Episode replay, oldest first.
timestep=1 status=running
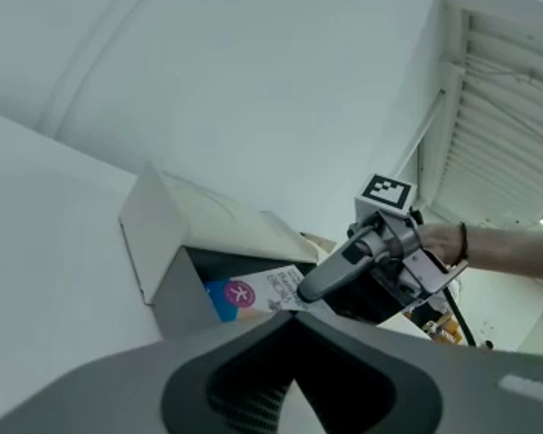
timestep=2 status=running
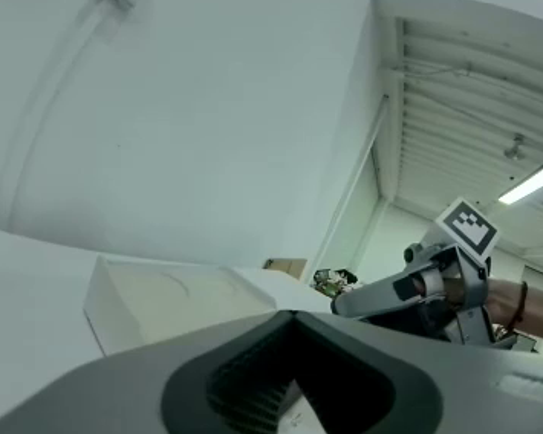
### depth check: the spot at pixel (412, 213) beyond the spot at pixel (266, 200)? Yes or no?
Yes.

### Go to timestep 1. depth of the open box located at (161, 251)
18.2 cm.

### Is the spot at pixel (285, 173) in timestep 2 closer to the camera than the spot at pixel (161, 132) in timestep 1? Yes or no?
No.

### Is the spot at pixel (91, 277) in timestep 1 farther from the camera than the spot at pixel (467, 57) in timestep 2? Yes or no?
No.

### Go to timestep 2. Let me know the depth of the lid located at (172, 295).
28.0 cm.

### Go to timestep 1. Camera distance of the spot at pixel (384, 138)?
131.4 cm.

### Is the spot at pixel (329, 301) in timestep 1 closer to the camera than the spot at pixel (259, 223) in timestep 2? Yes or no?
Yes.

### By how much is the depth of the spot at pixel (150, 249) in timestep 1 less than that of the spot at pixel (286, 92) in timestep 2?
61.8 cm.

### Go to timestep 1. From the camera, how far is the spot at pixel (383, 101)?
105.0 cm.

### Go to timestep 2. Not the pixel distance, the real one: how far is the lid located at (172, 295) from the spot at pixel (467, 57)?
229.5 cm.

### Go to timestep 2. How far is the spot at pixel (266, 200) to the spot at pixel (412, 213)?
495.0 cm.

